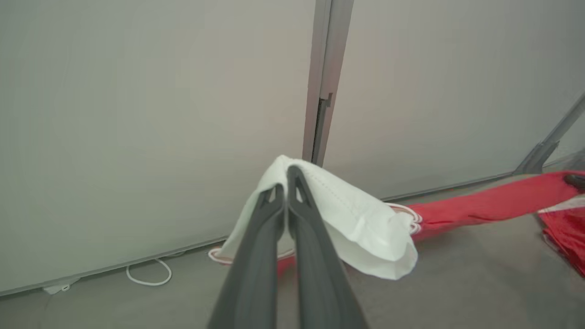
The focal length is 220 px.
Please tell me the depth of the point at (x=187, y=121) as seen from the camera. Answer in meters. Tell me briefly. Around 0.424 m.
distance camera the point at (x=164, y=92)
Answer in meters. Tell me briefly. Looks like 0.381 m.
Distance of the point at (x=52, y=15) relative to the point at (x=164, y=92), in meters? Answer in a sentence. My estimate is 0.166 m.
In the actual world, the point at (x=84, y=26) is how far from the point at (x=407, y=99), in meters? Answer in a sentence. It's about 0.610 m.
